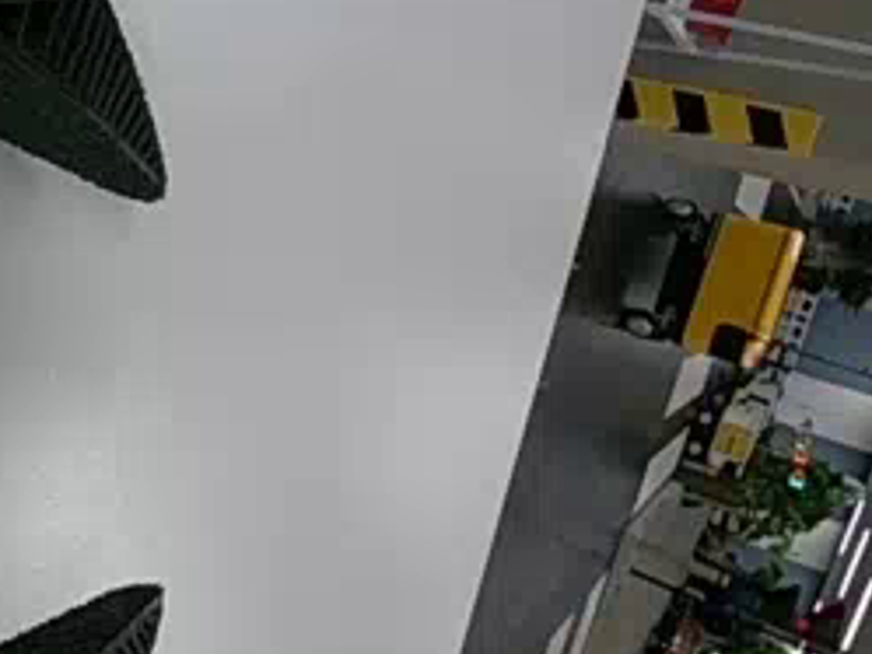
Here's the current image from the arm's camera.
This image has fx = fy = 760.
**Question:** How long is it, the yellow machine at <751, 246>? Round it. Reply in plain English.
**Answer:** around 0.7 m

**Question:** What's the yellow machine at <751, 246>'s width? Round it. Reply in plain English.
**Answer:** Close to 0.4 m.

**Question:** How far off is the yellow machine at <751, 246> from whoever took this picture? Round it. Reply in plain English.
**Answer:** The camera is 3.8 m from the yellow machine at <751, 246>.

